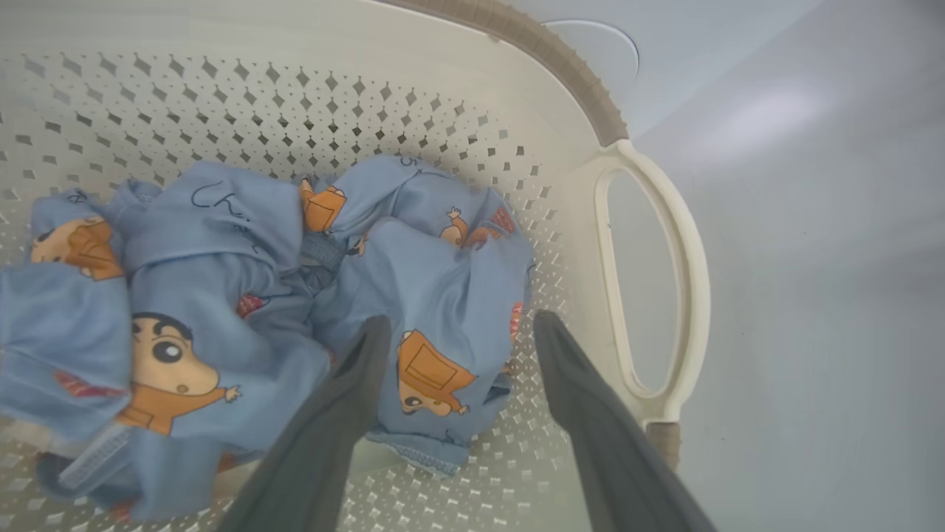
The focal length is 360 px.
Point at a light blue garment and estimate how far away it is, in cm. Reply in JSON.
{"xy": [447, 287], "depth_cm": 15.7}
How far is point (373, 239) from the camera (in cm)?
17.5
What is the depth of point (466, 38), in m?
0.151
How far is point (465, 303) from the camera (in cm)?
15.5
